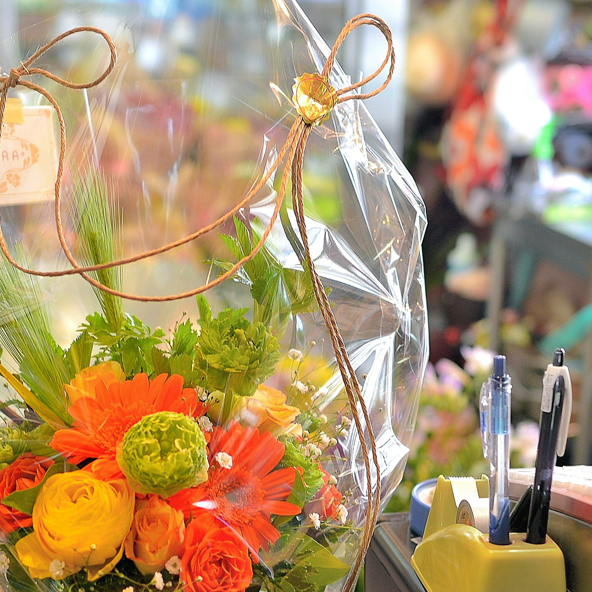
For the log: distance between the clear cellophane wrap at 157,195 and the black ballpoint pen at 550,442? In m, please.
Roughly 0.281 metres in a straight line.
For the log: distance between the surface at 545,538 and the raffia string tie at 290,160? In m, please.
Roughly 0.254 metres in a straight line.
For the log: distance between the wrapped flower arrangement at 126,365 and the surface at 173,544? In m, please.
Roughly 0.104 metres in a straight line.
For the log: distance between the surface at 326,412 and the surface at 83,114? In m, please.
Roughly 0.224 metres in a straight line.
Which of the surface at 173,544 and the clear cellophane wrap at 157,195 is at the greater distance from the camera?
I'd go with the clear cellophane wrap at 157,195.
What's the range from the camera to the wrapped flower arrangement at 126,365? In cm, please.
The depth is 89.3 centimetres.
